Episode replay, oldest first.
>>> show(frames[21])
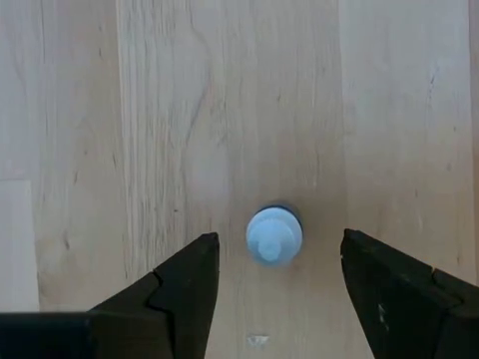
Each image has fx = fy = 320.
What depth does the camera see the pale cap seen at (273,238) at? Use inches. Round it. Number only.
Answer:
3
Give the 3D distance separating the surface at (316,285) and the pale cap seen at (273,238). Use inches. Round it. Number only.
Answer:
2
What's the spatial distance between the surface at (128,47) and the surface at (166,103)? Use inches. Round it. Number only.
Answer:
1
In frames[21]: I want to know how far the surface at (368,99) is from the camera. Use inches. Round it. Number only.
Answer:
5
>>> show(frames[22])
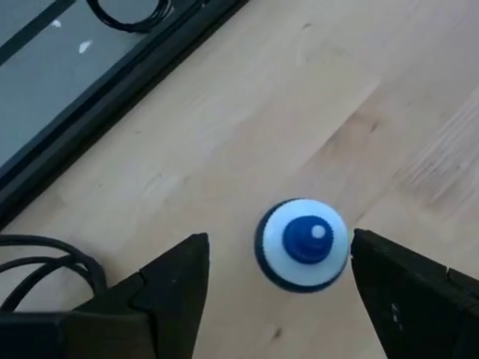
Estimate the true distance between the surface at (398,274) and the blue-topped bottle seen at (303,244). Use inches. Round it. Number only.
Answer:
1
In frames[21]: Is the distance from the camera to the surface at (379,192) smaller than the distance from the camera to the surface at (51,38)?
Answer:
yep
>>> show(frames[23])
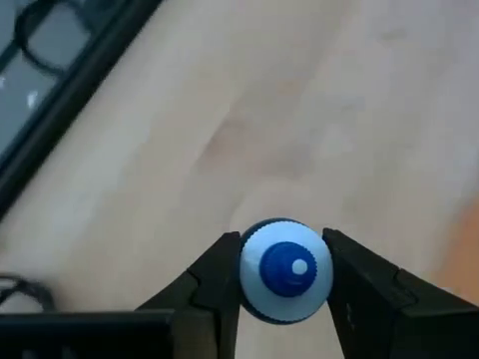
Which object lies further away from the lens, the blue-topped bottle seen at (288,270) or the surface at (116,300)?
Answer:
surface at (116,300)
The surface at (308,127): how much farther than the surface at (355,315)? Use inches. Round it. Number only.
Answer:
7
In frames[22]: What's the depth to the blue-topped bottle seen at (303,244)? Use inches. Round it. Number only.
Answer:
4
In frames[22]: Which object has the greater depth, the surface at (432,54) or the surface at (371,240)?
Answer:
surface at (432,54)
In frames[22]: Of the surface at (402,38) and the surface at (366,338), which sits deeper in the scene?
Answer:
surface at (402,38)
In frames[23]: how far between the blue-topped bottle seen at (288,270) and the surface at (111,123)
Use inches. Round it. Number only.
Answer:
9
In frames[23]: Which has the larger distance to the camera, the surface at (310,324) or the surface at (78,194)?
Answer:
surface at (78,194)
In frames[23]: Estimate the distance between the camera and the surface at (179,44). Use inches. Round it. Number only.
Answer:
11
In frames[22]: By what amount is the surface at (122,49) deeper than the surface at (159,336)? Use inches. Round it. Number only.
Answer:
6
